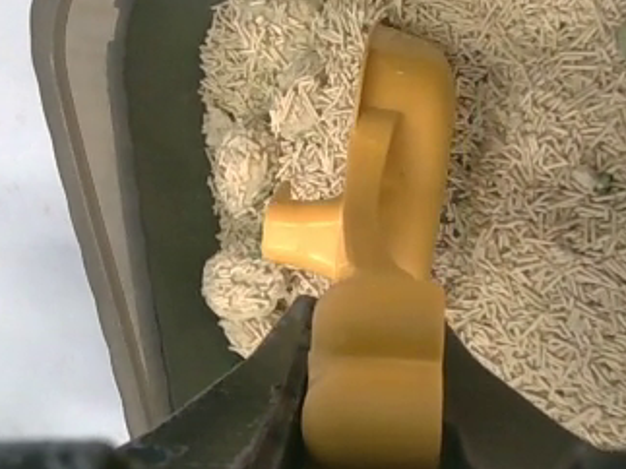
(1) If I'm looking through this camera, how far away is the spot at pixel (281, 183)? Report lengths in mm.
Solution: 295 mm
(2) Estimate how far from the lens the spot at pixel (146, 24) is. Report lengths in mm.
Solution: 301 mm
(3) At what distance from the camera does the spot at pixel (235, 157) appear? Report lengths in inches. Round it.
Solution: 12 in
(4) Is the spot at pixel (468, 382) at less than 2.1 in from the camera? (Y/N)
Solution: N
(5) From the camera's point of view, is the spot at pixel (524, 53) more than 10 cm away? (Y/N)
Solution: Y
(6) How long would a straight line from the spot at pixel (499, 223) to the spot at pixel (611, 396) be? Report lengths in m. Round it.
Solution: 0.07 m
